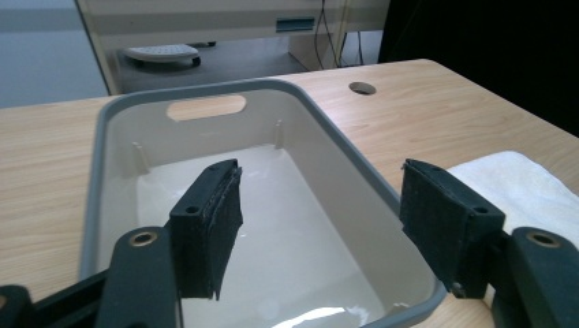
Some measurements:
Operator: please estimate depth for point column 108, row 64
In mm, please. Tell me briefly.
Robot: About 1272 mm from the camera.
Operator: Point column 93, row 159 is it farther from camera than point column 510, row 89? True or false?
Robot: false
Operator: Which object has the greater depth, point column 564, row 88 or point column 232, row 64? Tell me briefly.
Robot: It would be point column 232, row 64.
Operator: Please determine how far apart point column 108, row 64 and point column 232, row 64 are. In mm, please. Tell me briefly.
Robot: roughly 780 mm
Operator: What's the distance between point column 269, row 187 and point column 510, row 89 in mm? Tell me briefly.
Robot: Roughly 1104 mm in a straight line.
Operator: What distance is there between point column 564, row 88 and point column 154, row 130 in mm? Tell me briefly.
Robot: Roughly 1157 mm in a straight line.
